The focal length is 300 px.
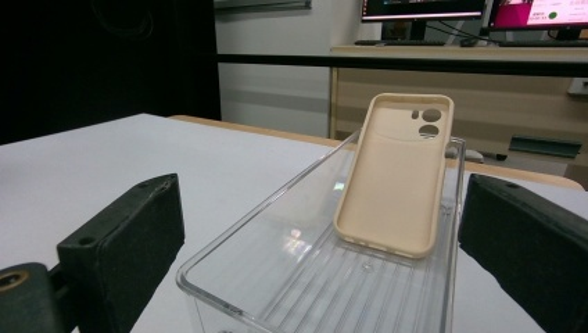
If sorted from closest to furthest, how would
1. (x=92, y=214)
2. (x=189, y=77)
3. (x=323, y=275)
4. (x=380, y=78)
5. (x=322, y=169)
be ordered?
(x=323, y=275) → (x=322, y=169) → (x=92, y=214) → (x=380, y=78) → (x=189, y=77)

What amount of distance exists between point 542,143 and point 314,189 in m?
1.352

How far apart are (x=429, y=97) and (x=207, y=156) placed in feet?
1.006

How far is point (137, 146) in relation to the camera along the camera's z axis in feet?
1.602

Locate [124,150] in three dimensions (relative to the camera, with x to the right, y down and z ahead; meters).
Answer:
(-0.265, -0.024, 0.470)

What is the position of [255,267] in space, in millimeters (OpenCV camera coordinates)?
(-22, 59, 176)

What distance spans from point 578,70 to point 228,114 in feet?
5.345

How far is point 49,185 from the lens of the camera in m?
0.357

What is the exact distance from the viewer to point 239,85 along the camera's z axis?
70.68 inches

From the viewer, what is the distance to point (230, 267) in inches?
6.02

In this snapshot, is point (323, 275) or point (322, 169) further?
point (322, 169)

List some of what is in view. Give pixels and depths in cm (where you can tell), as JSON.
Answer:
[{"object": "clear tray", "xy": [278, 276]}, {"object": "beige phone case", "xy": [395, 178], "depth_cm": 26.8}]

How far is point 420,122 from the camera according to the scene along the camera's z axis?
0.300 m

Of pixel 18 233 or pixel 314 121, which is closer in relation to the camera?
pixel 18 233

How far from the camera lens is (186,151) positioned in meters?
0.465

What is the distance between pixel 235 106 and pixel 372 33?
1.012 metres

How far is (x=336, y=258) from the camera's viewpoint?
0.754 ft

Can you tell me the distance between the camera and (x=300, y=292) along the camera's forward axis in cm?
20.0
